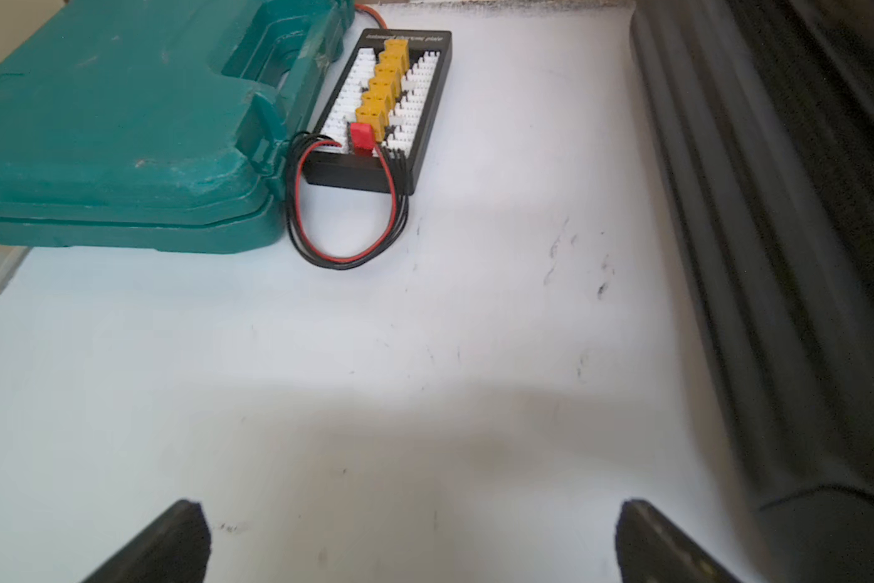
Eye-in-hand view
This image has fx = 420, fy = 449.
Input: Please state the horizontal and vertical adjustment that aligns the gripper's axis with the black connector board located at <345, 168>. (in m) Positive means right and down.
Output: (-0.037, -0.036)
Input: quick check: the suitcase located at <118, 137> left or right of the tool tip
Output: left
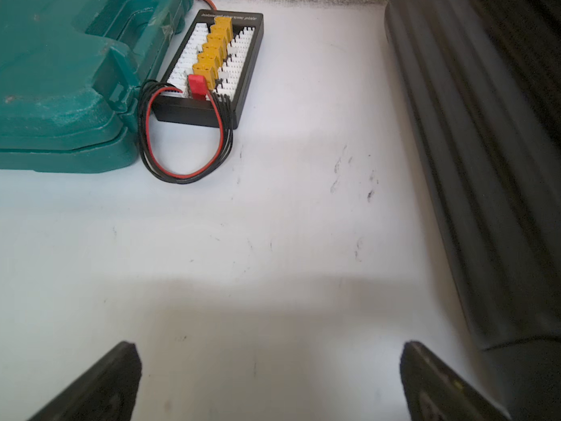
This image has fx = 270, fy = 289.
Input: Please state the horizontal and vertical adjustment that aligns the gripper's axis with the small black-framed connector board located at <176, 107>. (in m) Count right and down as positive.
Output: (-0.070, -0.056)
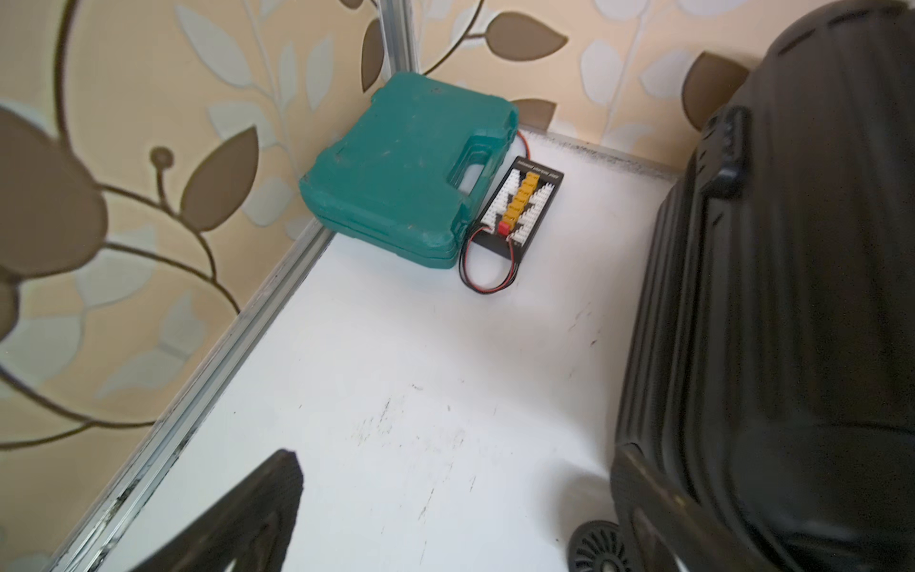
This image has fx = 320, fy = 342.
Input: Please state the horizontal and vertical adjustment that aligns the gripper's axis with the suitcase located at <379, 185>. (in m) Positive means right and down.
Output: (-0.082, -0.022)
